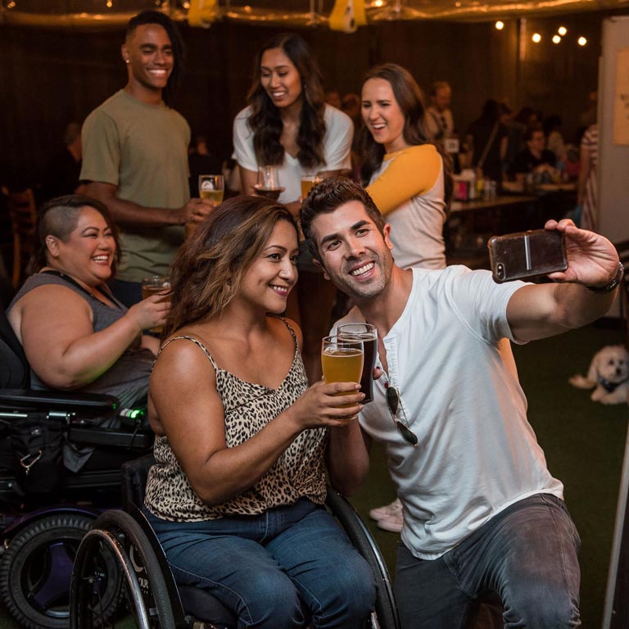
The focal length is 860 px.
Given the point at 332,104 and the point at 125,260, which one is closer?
the point at 125,260

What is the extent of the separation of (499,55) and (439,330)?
11562 mm

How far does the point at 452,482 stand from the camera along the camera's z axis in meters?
1.98

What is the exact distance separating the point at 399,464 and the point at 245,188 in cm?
171

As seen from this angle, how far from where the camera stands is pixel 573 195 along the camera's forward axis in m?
8.85

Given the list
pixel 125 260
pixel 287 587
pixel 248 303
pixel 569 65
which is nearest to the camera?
pixel 287 587

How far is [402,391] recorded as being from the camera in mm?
1971

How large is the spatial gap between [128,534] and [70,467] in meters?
0.71

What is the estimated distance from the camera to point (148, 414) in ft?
6.99

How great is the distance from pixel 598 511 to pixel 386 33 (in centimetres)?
861

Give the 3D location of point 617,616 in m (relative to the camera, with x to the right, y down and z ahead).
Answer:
(0.71, 0.71, 2.02)

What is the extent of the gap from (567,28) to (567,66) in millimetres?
539

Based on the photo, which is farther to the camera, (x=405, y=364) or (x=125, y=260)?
(x=125, y=260)

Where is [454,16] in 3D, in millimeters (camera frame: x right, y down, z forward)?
(1317, -2808, 8156)

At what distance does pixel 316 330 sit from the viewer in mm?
3572

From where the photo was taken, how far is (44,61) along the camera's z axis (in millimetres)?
7262

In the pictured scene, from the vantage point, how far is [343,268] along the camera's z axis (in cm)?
204

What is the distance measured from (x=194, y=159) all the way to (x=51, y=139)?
149 cm

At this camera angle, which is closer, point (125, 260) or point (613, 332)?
point (125, 260)

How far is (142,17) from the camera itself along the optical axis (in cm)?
340

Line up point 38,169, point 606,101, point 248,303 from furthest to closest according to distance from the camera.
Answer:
point 38,169 > point 606,101 > point 248,303

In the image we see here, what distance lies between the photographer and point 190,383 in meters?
1.85

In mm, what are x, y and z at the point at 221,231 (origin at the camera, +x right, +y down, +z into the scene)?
(-216, -193, 2006)
